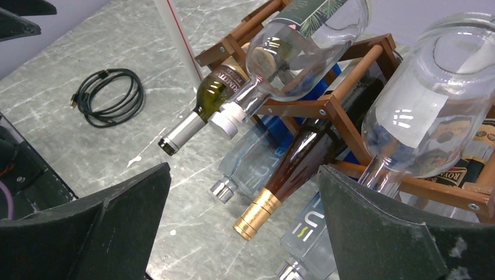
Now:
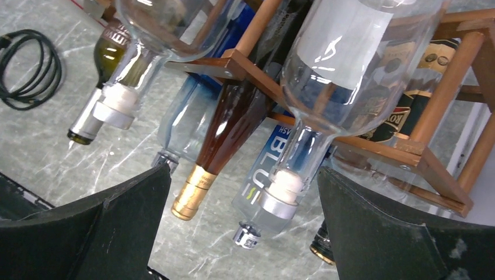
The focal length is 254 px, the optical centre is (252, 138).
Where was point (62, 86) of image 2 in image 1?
[138, 114]
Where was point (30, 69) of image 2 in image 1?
[116, 97]
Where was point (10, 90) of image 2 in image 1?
[93, 110]
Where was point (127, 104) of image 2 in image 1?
[239, 119]
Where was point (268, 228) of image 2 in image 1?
[317, 270]
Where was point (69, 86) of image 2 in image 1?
[144, 116]
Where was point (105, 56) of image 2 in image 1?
[208, 90]
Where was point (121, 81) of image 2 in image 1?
[238, 101]
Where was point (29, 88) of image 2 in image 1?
[110, 111]
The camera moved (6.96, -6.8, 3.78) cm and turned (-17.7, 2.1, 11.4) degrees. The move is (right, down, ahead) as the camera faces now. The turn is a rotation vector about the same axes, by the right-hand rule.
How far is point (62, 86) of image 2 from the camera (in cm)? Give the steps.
Match in image 1: (138, 114)
Lens distortion: small
Without the rotation = (138, 114) rotated by (17.7, -2.1, -11.4) degrees = (108, 56)
Parallax in x = 108 − 62 = 46 px
Pixels from centre = 108 − 252 = -144 px
Depth = (focal length × move right − pixels from centre × move ahead) ÷ parallax = (254 × 6.96 − (-144) × 3.78) ÷ 46 = (1767.84 − (-544.32)) ÷ 46 = 2312.16 ÷ 46 = 50.3 cm
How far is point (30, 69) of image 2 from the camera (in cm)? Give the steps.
Match in image 1: (116, 97)
Lens distortion: small
Without the rotation = (116, 97) rotated by (17.7, -2.1, -11.4) degrees = (77, 42)
Parallax in x = 77 − 30 = 47 px
Pixels from centre = 77 − 252 = -175 px
Depth = (focal length × move right − pixels from centre × move ahead) ÷ parallax = (254 × 6.96 − (-175) × 3.78) ÷ 47 = (1767.84 − (-661.5)) ÷ 47 = 2429.34 ÷ 47 = 51.7 cm
